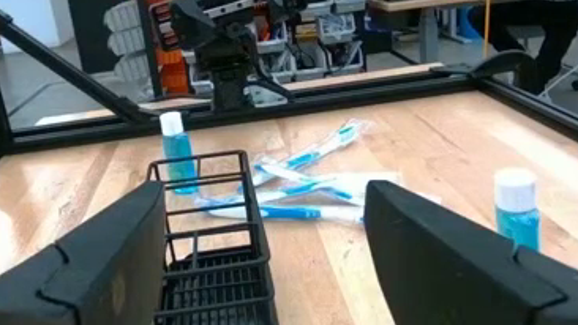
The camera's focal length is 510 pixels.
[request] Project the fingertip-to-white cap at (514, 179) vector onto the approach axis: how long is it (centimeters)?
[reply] about 18.2 cm
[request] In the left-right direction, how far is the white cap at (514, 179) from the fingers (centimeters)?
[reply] right by 17.2 cm
